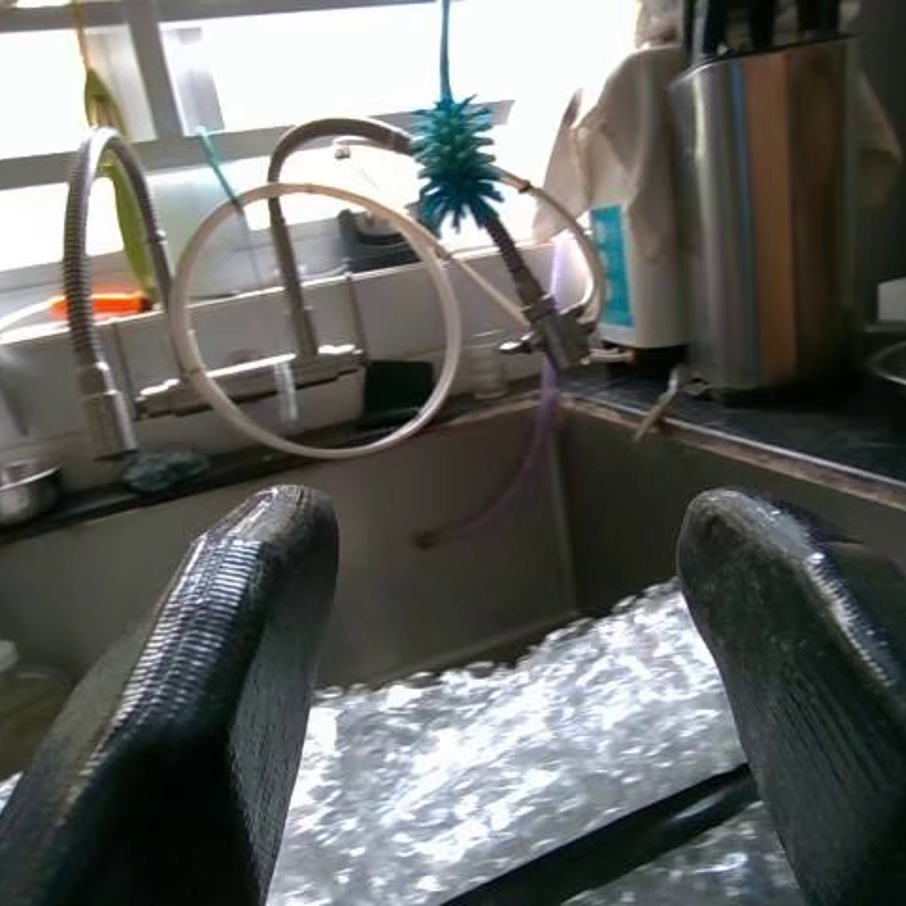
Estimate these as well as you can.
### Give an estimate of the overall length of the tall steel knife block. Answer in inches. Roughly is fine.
Approximately 9 inches.

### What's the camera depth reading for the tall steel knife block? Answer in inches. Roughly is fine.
About 19 inches from the camera.

